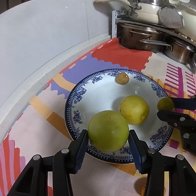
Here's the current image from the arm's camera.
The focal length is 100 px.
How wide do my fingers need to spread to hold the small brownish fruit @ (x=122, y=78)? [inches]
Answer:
1.3 inches.
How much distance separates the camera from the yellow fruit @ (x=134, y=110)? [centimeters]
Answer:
14.6 centimeters.
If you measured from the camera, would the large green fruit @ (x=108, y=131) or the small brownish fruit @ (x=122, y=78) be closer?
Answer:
The large green fruit.
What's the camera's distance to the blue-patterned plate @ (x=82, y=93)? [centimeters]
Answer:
21.2 centimeters.
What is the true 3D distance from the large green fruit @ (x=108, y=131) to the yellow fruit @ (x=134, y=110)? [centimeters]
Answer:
7.0 centimeters.
